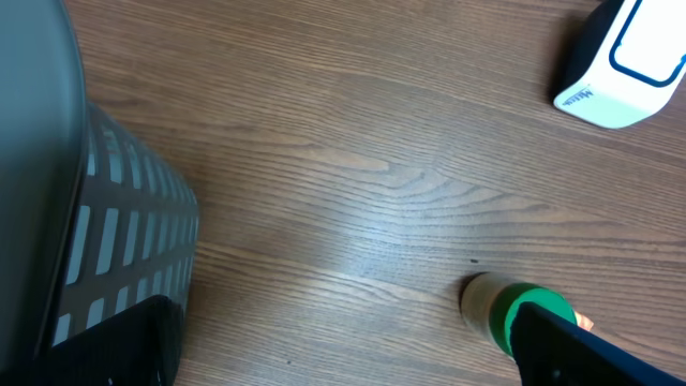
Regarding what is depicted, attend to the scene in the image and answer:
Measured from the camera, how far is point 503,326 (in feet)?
0.91

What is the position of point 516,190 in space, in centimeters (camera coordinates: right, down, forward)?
(19.0, -0.5, 38.2)

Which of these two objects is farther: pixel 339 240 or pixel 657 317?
pixel 657 317

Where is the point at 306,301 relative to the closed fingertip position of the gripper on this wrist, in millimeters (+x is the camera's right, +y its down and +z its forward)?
(-37, 73, 253)

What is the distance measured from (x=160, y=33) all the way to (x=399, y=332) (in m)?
0.39

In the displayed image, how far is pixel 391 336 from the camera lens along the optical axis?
0.35 m

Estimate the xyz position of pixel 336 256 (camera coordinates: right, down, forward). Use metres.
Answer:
(-0.008, 0.063, 0.355)

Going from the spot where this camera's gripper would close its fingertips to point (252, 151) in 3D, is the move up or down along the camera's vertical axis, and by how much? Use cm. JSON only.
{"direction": "up", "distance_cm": 7.7}

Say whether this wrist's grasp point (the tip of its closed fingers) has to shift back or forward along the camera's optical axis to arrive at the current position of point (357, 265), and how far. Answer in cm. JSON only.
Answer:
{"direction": "forward", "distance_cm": 26.1}

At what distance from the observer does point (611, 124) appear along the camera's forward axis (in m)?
0.38

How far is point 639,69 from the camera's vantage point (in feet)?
1.09

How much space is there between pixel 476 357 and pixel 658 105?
31.1cm

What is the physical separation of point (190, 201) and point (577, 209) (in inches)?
16.05

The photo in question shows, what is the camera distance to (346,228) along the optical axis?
0.36 meters

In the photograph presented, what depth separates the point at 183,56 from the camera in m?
0.35

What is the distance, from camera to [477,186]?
37.8 cm

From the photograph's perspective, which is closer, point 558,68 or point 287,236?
point 287,236

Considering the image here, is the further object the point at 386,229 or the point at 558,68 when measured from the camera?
the point at 558,68

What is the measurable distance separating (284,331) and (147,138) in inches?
9.24

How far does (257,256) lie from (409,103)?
0.23 meters

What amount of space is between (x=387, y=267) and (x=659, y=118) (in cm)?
37.4

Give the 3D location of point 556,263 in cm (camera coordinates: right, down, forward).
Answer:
(23.4, 7.6, 38.1)

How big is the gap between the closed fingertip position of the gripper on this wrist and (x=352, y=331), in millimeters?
276

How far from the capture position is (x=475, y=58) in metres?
0.39

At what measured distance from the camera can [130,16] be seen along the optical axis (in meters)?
0.35
